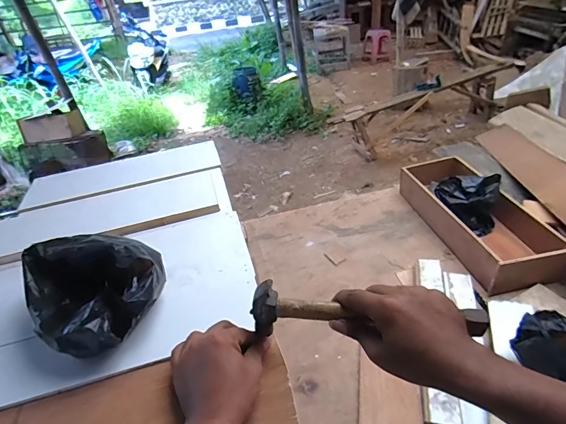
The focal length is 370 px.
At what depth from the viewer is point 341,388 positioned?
0.851m

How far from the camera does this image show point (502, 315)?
0.960 meters

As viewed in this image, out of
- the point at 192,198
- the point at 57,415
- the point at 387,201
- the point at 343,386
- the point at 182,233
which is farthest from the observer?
the point at 387,201

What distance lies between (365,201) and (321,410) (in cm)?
81.8

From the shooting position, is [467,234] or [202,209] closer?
[202,209]

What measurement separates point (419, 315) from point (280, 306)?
14.7cm

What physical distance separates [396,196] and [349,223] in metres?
0.238

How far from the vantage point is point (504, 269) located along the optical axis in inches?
37.88

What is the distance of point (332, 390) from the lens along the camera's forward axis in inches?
33.65

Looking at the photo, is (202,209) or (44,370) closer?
(44,370)

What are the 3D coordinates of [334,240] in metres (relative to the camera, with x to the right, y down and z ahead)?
(0.179, 0.102, 1.279)

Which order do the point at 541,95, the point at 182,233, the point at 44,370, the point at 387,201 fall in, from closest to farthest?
the point at 44,370 → the point at 182,233 → the point at 387,201 → the point at 541,95

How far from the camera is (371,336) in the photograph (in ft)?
1.222

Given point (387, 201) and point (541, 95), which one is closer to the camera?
point (387, 201)

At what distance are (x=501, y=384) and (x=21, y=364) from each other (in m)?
0.563

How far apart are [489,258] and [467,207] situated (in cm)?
25.8

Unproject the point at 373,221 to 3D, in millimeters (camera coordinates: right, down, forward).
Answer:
(323, 36, 1318)

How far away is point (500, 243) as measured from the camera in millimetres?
1162

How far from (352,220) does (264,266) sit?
1.216ft

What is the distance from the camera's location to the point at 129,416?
40.1cm

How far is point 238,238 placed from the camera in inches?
24.97

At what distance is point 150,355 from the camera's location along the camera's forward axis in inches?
18.26

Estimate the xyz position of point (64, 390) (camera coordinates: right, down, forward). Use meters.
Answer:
(-0.273, 0.223, 0.441)
